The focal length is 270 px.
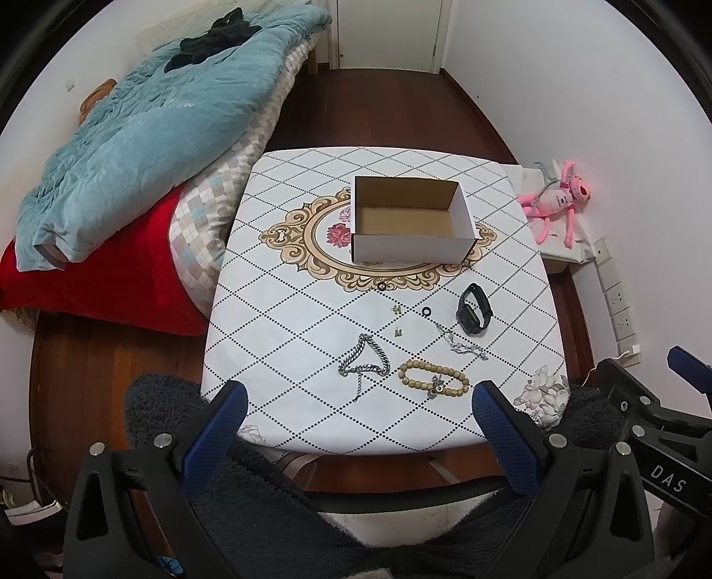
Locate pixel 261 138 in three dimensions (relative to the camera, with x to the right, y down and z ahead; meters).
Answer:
(-0.247, -0.421, 0.578)

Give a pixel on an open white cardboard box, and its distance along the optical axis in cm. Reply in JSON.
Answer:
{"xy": [412, 218], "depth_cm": 44.5}

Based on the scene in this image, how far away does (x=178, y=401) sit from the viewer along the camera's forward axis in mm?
264

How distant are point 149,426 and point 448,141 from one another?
5.223 feet

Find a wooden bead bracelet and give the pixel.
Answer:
(433, 379)

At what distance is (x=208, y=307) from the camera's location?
490mm

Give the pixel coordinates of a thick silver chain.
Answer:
[365, 362]

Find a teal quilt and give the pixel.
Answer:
(147,129)

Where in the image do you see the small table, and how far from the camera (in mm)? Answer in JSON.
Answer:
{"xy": [312, 356], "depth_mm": 357}

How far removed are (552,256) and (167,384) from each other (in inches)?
40.28

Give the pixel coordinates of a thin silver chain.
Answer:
[461, 346]

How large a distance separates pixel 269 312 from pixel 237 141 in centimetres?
45.3

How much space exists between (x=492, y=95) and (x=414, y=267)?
150.3 cm

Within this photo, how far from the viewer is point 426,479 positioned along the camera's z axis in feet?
2.139

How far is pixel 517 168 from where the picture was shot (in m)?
0.836

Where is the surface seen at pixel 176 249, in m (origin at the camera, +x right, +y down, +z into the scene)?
(-0.320, -0.094, 0.401)

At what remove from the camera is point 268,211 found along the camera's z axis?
1.482ft

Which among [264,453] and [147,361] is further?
[147,361]

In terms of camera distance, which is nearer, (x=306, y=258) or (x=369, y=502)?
(x=369, y=502)

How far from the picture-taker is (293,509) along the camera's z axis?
9.46 inches

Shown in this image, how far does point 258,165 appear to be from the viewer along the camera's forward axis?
1.652 ft

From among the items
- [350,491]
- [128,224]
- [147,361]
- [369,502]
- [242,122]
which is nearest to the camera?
[369,502]

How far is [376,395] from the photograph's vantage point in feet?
1.109
